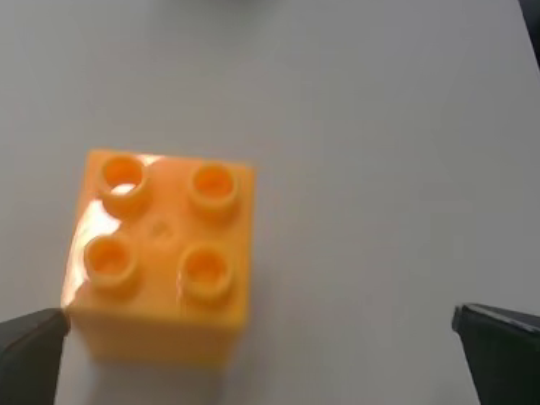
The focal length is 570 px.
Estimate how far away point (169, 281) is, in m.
0.101
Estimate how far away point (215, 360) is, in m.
0.118
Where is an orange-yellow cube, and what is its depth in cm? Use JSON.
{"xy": [156, 290], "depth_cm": 10.1}
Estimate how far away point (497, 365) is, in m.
0.089
